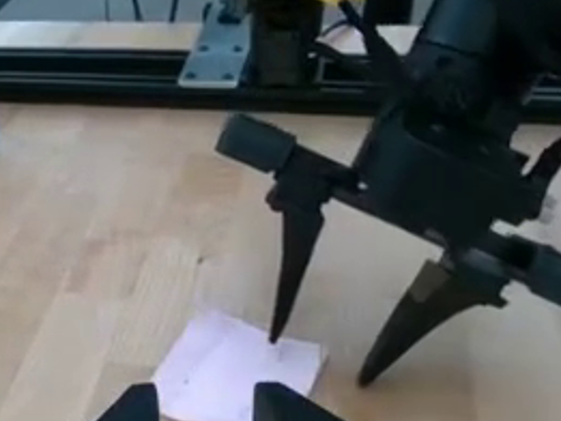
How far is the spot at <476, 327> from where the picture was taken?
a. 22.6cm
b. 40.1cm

b. 40.1cm

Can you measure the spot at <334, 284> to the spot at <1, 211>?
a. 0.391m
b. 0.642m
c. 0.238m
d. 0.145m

c. 0.238m

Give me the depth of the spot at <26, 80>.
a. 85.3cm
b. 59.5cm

b. 59.5cm

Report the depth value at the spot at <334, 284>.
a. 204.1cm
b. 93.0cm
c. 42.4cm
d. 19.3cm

c. 42.4cm

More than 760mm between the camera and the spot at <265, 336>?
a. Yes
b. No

b. No

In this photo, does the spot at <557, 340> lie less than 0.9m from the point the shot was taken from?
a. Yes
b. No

a. Yes

